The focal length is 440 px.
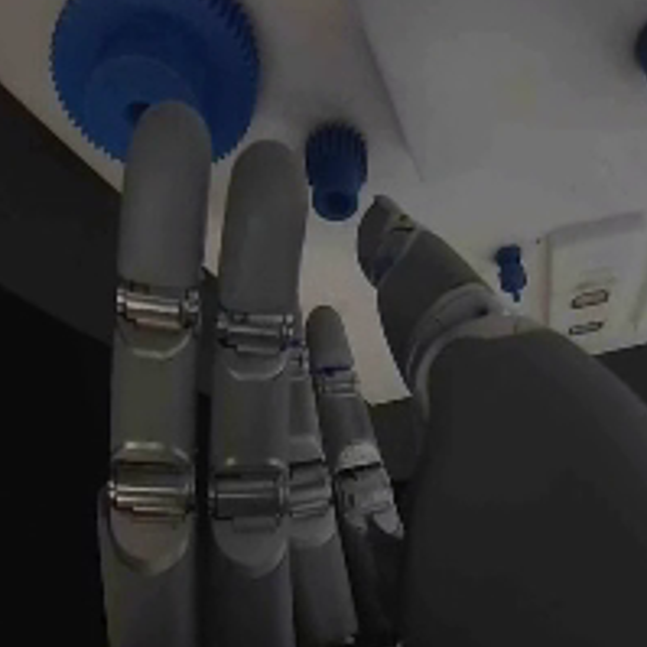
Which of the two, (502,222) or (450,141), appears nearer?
(450,141)

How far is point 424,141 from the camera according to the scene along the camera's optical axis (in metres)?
0.14

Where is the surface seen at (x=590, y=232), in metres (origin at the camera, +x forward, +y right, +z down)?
(0.180, 0.124, -0.038)

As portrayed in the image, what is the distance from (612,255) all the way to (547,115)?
0.10 metres

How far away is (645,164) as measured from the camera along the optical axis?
0.474 ft

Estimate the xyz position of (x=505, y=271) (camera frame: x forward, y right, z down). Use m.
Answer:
(0.200, 0.087, -0.022)

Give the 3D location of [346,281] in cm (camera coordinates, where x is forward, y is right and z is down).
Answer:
(22.5, 1.1, -1.7)

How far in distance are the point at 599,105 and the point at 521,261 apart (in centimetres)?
10.2

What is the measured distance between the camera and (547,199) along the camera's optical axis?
0.561 ft

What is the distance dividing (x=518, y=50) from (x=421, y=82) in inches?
1.12

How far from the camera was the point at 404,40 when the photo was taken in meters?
0.11

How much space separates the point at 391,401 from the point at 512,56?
30.7 cm

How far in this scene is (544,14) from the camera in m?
0.09

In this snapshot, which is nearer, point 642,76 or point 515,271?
point 642,76

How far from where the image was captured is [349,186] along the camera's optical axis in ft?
0.47

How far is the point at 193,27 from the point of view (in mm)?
106

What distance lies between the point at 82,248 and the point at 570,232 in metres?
0.23

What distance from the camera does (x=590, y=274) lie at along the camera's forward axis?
0.20 m

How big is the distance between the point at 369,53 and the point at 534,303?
17.5 centimetres

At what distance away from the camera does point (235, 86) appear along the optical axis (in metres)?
0.12
